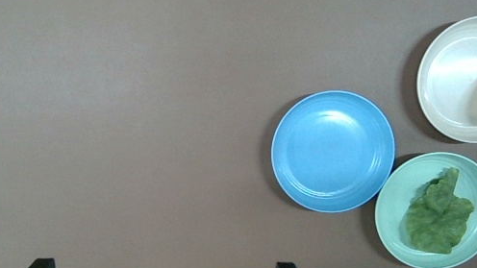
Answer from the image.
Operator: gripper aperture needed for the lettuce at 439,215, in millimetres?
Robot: 89
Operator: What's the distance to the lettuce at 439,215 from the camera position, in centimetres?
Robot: 60.3
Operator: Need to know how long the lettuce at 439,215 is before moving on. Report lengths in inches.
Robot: 5.7
